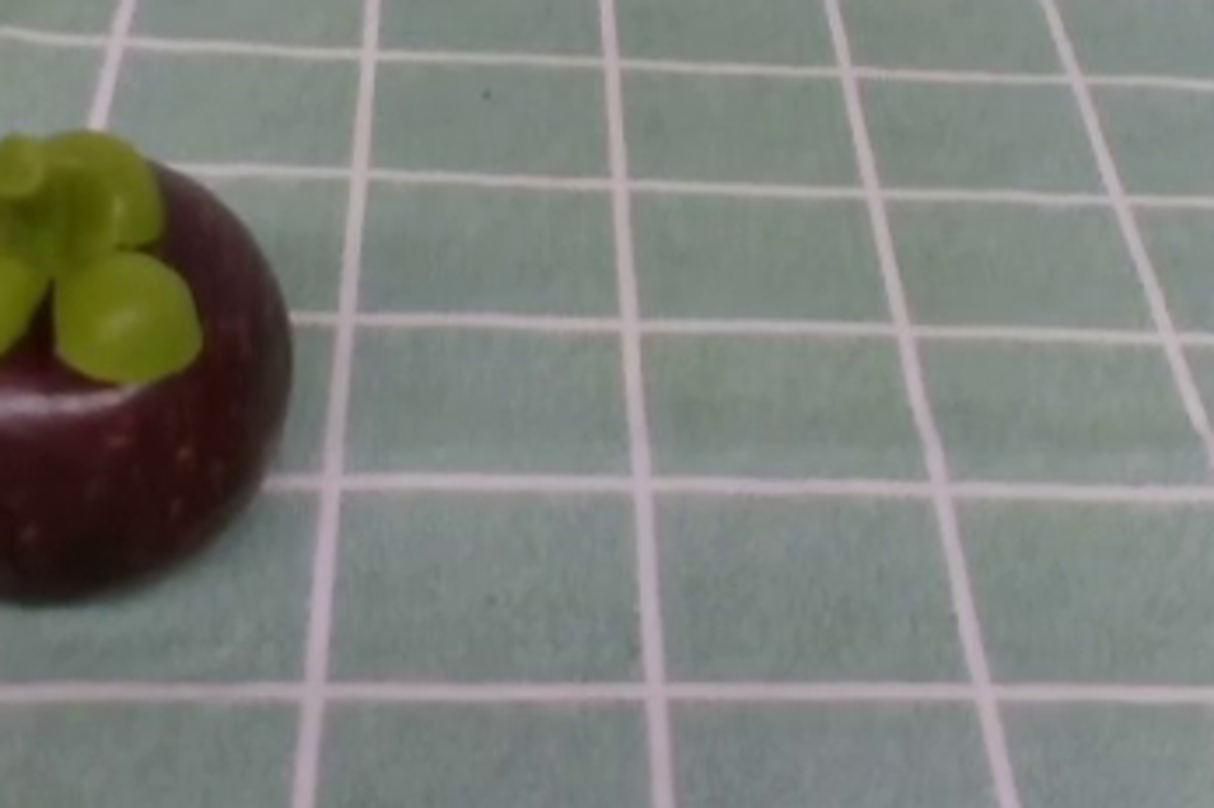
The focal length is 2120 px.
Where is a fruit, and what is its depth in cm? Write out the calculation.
Location: (50, 348)
Edge pixels: (47, 141), (47, 599)
Size in pixels = 599 - 141 = 458 px
Actual size: about 6.3 cm
Distance = focal length * actual size / size in pixels = 2120 * 6.3 / 458 = 29.2 cm
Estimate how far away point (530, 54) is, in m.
0.431
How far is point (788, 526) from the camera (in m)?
0.340
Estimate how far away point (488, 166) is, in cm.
40.1
